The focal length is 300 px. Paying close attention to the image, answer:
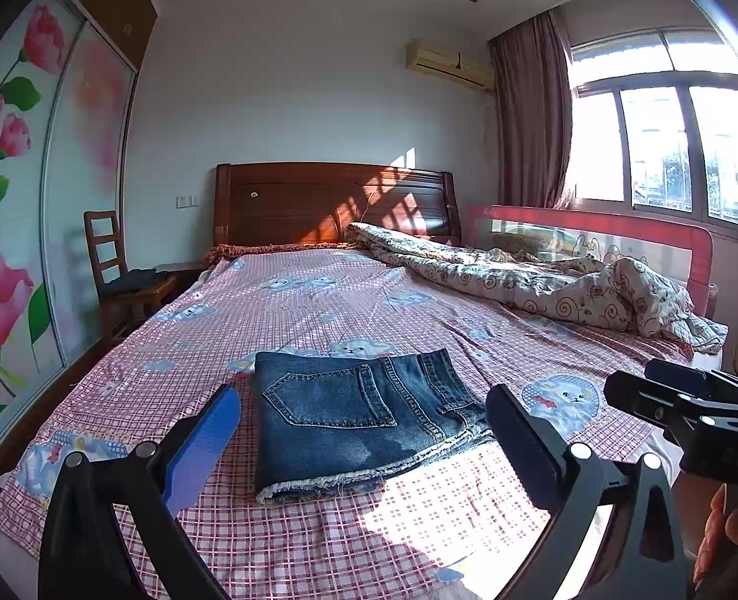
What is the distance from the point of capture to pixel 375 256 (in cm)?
158.3

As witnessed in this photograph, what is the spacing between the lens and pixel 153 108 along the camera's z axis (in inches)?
56.26

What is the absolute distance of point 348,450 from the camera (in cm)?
25.8

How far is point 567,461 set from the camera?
61 millimetres

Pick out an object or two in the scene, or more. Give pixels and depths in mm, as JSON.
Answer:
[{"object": "single bed", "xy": [313, 300], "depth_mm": 885}]

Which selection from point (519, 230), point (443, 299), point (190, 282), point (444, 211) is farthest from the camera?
point (444, 211)

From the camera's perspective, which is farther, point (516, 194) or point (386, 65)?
point (516, 194)

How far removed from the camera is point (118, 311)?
3.949 feet

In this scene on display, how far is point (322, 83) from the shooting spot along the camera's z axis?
5.924 ft

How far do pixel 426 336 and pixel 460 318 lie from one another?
161 millimetres

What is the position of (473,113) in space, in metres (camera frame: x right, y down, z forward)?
(0.960, -1.696, 2.232)

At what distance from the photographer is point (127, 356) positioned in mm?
439

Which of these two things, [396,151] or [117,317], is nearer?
[117,317]

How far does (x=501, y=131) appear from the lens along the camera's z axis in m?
2.31

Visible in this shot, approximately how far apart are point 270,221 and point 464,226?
1.45 metres

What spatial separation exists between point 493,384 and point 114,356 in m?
0.69

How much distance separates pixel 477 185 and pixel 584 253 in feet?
4.64

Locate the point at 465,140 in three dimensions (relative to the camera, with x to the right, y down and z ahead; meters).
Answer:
(0.856, -1.402, 2.276)
